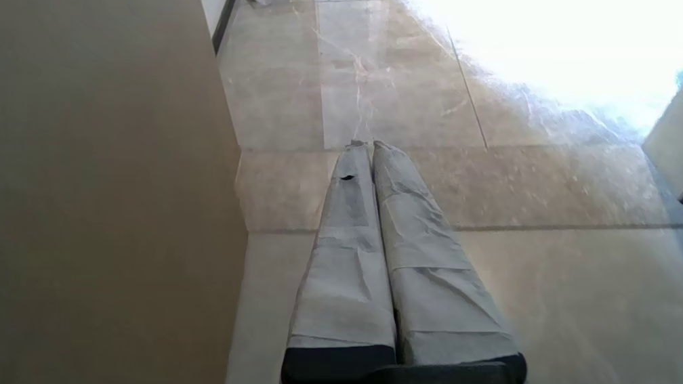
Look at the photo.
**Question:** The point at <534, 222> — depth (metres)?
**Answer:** 0.938

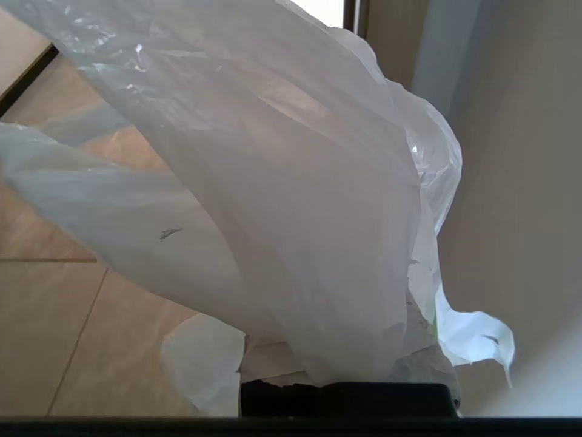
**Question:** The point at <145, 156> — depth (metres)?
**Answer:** 1.193

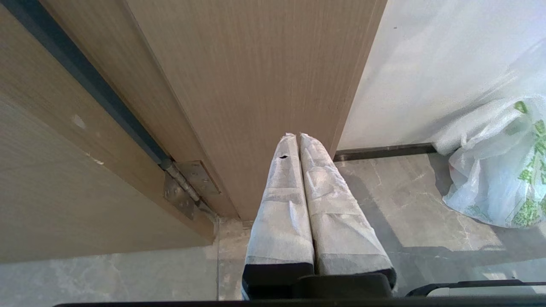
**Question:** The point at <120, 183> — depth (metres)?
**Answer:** 0.315

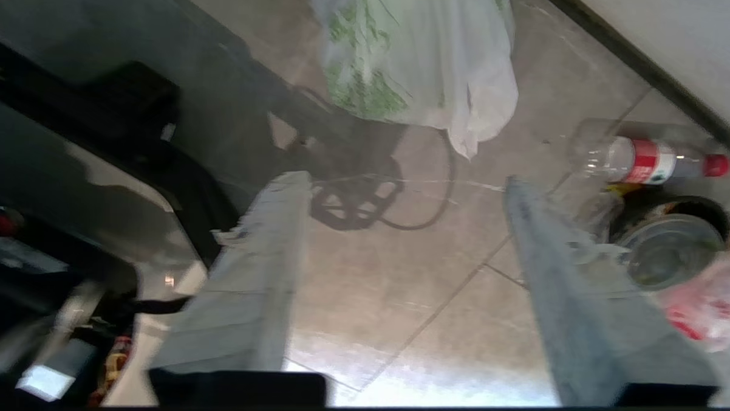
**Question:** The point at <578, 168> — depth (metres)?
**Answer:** 0.577

